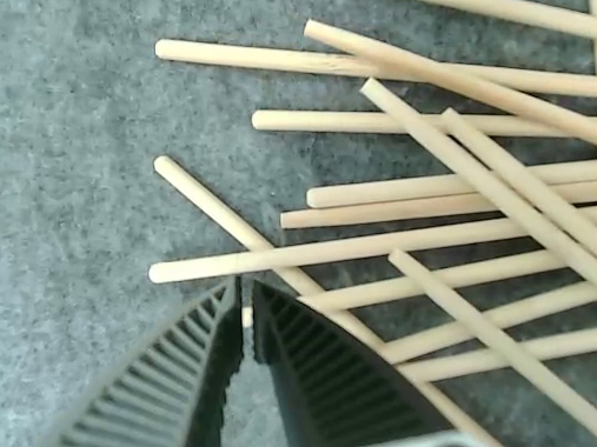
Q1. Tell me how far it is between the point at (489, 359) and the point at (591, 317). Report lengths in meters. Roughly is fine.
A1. 0.03 meters

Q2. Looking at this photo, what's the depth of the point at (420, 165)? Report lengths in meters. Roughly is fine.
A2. 0.16 meters

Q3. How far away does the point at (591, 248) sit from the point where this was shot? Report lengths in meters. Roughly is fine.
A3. 0.14 meters

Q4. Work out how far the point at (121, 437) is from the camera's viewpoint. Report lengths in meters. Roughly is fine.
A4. 0.08 meters

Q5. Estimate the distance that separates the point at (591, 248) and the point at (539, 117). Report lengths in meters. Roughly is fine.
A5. 0.04 meters

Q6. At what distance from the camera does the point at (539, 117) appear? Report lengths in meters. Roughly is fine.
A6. 0.14 meters

